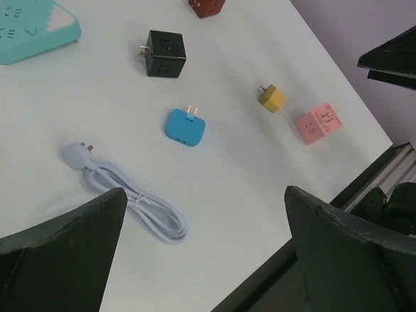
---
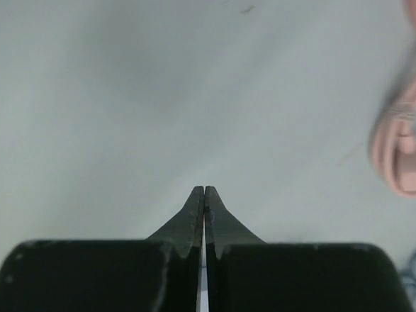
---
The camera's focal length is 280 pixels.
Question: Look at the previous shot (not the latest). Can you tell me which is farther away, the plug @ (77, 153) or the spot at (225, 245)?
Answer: It's the spot at (225, 245).

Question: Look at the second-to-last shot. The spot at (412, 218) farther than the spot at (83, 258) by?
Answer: Depth difference is 35.5 centimeters.

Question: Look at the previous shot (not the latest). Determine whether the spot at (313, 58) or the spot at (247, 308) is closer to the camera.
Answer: the spot at (247, 308)

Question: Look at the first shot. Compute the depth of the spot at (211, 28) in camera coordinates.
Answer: About 61.7 centimeters.

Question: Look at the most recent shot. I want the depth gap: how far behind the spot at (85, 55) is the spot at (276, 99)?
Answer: Roughly 3.0 centimeters farther from the camera.

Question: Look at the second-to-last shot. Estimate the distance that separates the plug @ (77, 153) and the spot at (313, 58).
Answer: Roughly 61.5 centimeters in a straight line.

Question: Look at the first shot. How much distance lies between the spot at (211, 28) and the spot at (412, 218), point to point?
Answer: The distance is about 53.6 centimeters.

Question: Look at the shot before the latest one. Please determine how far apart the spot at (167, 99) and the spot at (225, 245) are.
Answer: Just about 27.7 centimeters.

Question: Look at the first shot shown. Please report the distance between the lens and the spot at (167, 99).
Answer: Close to 51.1 centimeters.

